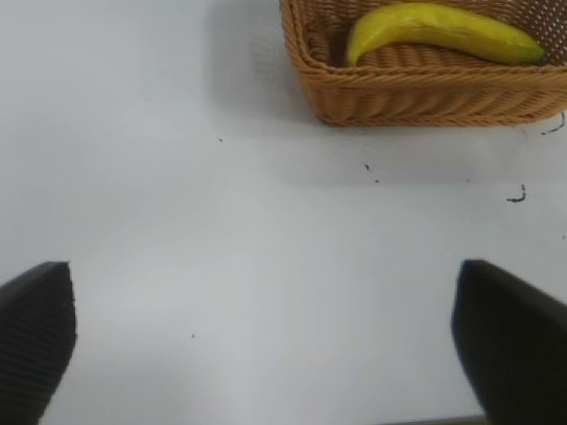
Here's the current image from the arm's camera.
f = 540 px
the basket @ 432,96 z distance from camera: 0.350 m.
dist the basket @ 432,96 to point 137,312: 0.226 m.
point 506,345 to point 525,40 straight line: 0.370 m.
point 137,312 vs point 506,345 depth delta: 0.201 m.
point 525,40 z-depth: 0.409 m.
measured depth of point 80,142: 0.366 m.
closer one (point 253,279, point 181,109): Point 253,279.
point 126,330 camera depth: 0.298 m.
